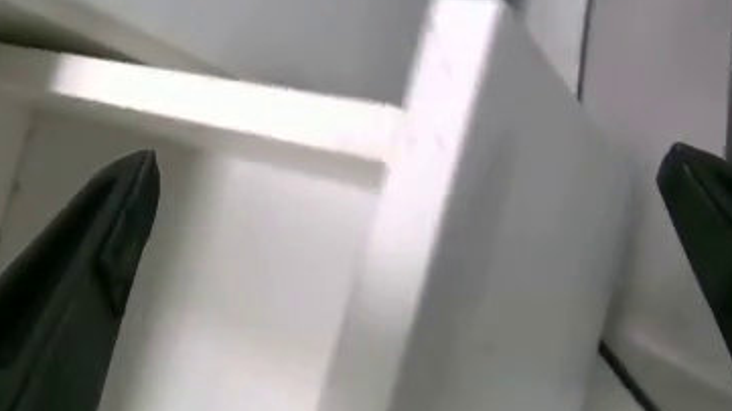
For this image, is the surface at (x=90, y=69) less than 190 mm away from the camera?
no

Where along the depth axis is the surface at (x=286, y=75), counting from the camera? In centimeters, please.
39.2

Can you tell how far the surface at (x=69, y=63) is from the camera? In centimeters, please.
28.1

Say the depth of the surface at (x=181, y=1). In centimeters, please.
32.3

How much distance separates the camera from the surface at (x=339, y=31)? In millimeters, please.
422

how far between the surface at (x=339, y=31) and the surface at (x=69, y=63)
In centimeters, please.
18.5

